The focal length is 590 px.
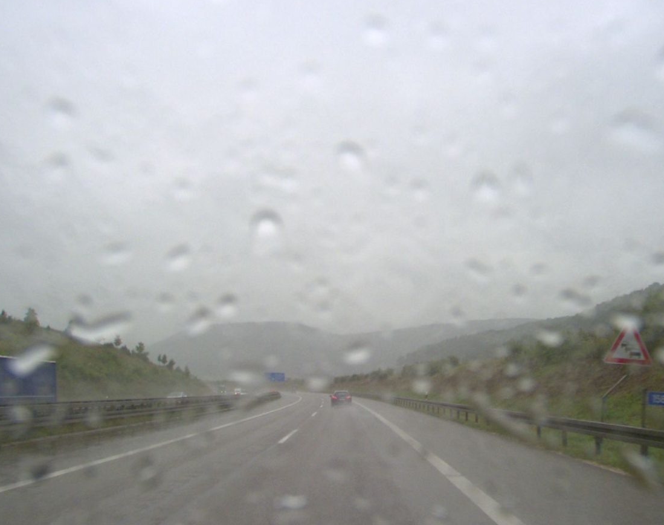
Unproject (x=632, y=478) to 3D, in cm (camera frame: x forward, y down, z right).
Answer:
(885, 338, 481)

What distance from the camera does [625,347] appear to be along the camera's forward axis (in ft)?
40.7

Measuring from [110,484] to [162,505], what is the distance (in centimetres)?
218

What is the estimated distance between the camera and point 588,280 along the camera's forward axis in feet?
43.1

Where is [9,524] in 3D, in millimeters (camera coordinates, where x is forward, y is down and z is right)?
(6564, 3042, -3859)

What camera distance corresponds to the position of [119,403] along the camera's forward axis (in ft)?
87.2

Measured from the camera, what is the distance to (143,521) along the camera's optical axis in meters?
6.50

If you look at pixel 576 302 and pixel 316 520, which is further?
pixel 576 302

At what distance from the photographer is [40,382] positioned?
138 ft

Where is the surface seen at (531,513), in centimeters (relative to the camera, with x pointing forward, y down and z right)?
(656, 294, 239)

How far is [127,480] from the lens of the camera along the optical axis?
32.5 feet

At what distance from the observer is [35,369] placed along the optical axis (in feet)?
136

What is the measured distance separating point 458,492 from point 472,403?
34.6m

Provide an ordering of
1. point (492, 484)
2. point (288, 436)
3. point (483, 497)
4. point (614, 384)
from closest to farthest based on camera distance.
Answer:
point (483, 497) < point (492, 484) < point (614, 384) < point (288, 436)

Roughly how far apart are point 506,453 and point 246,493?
6972 mm

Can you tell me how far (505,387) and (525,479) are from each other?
31601 millimetres

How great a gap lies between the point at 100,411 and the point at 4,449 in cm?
775

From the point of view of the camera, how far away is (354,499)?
25.3 feet

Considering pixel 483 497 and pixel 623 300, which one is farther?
pixel 623 300

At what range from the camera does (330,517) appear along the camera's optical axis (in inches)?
256

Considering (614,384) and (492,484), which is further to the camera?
(614,384)

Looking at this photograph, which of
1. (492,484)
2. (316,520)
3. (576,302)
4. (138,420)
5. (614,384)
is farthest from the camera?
(138,420)

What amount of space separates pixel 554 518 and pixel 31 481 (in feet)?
28.9
